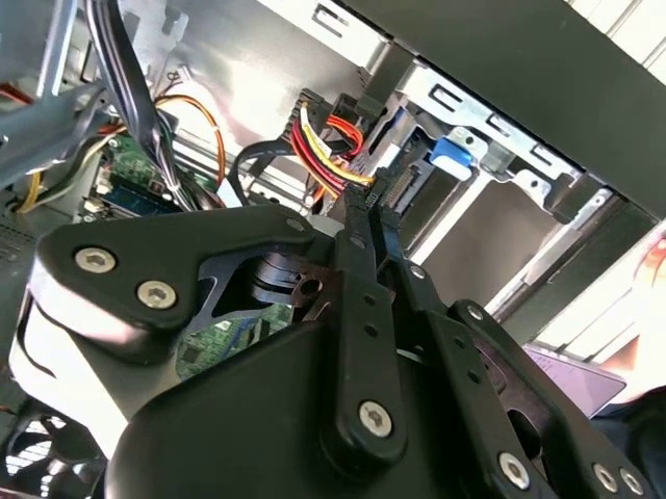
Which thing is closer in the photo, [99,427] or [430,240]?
[99,427]

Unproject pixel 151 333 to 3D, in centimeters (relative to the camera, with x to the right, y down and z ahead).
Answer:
(-2.9, 1.4, 6.6)

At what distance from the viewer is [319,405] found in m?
0.070

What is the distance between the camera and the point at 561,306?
186mm

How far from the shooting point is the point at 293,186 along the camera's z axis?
0.340 m

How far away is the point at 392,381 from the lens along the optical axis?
0.241 feet

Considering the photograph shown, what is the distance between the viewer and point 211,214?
0.099 metres

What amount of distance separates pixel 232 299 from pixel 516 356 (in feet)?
0.250

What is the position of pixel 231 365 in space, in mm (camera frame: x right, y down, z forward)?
(-17, 20, 71)

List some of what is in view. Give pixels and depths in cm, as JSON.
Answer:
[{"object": "small black plug", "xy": [381, 188], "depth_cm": 16.4}]

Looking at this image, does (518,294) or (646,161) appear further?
(518,294)

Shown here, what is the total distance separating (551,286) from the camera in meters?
0.180

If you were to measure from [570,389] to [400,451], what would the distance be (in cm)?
49.5

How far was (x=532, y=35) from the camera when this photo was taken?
13.0 cm

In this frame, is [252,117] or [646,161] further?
[252,117]

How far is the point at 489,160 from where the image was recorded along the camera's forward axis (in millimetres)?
175

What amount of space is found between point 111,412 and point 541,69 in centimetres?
15.2

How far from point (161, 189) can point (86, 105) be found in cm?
10.1
